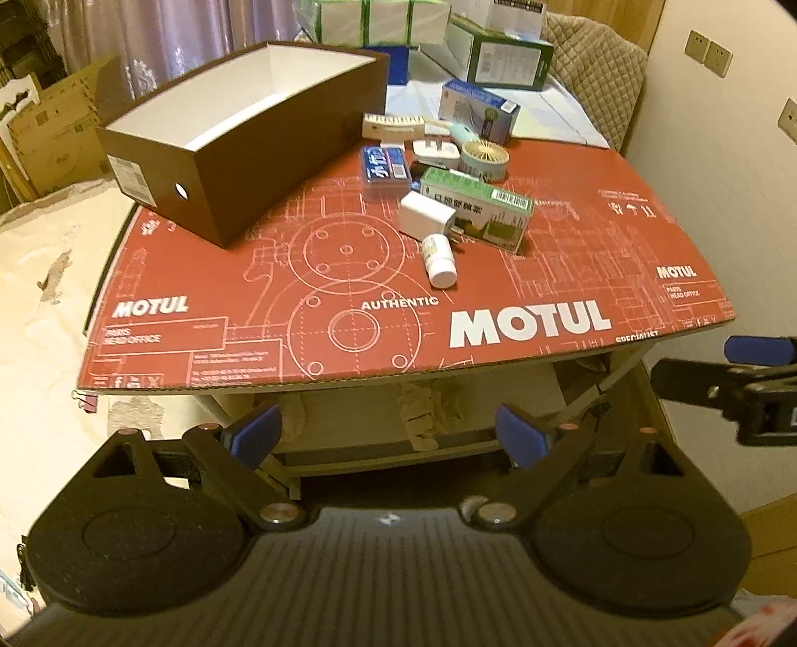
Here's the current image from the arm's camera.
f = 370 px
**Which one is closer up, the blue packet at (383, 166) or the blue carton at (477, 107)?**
blue packet

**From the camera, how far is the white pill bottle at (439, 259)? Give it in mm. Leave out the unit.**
327

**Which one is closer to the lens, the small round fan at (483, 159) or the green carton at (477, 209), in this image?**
green carton

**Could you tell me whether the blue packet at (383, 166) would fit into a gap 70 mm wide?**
yes

